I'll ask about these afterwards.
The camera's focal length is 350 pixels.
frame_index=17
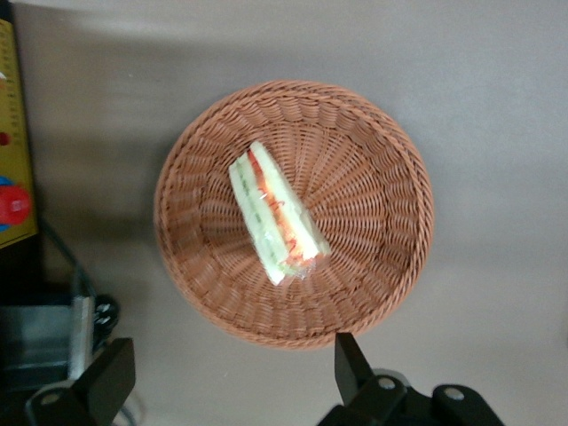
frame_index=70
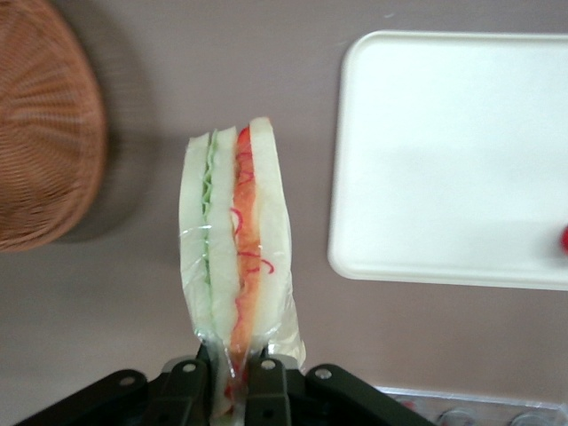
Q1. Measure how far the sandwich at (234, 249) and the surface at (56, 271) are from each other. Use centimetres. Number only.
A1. 42.3

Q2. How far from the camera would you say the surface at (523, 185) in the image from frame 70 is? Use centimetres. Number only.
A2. 37.2

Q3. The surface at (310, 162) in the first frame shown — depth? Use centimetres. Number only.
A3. 38.2

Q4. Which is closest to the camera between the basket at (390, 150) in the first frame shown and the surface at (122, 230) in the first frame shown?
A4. basket at (390, 150) in the first frame shown

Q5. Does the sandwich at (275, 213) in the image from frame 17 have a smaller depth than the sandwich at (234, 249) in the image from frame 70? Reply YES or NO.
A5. NO

